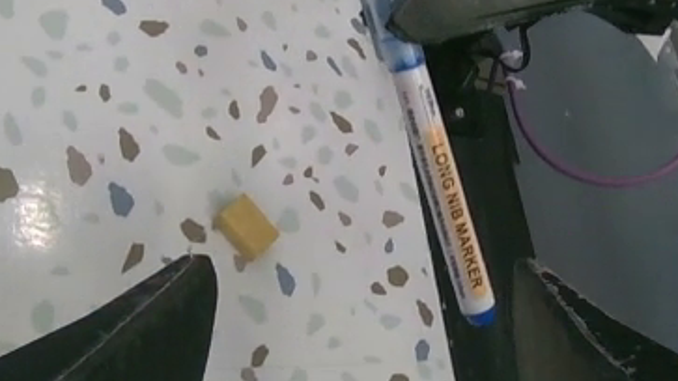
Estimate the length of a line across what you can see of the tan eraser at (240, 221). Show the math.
Actual size ≈ 3.2 cm
Edges: (226, 206), (265, 249)
Size in pixels = √((265 - 226)² + (249 - 206)²) = 58 px
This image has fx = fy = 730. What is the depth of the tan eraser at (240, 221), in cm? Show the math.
Depth = focal length · actual size / size in pixels = 730 · 3.2 / 58 = 40.3 cm
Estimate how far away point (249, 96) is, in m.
0.458
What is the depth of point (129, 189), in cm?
37.6
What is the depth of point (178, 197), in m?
0.394
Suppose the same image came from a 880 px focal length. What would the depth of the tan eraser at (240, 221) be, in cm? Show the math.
Depth = focal length · actual size / size in pixels = 880 · 3.2 / 58 = 48.6 cm
